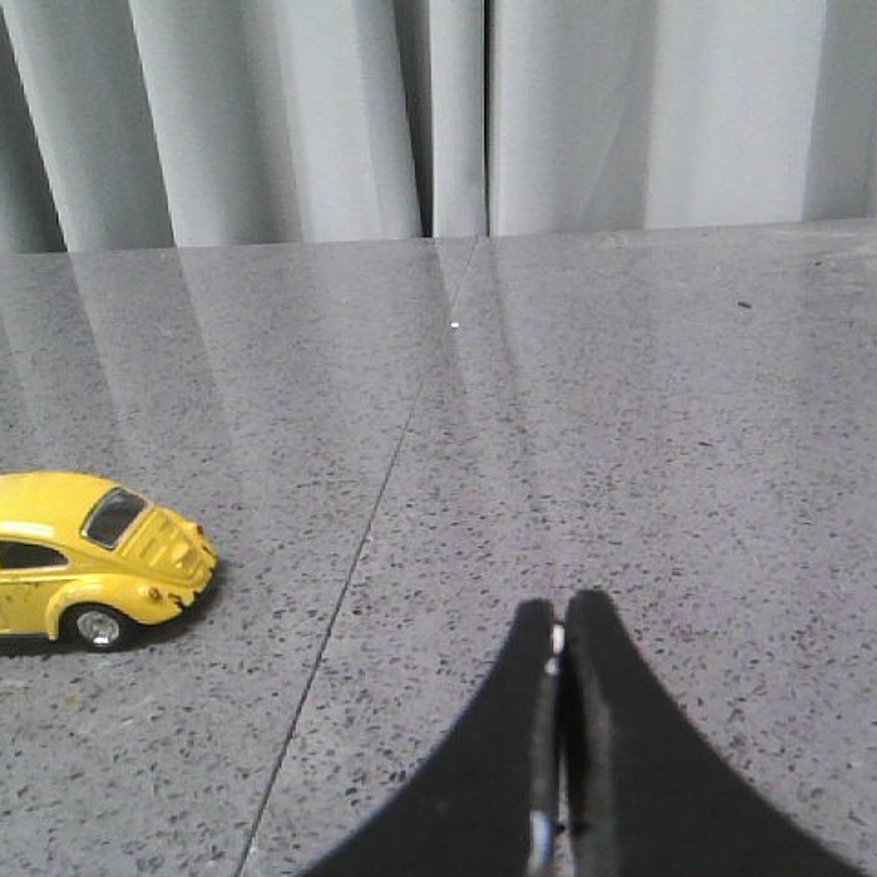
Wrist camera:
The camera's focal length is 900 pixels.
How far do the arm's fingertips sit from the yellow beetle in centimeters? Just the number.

18.7

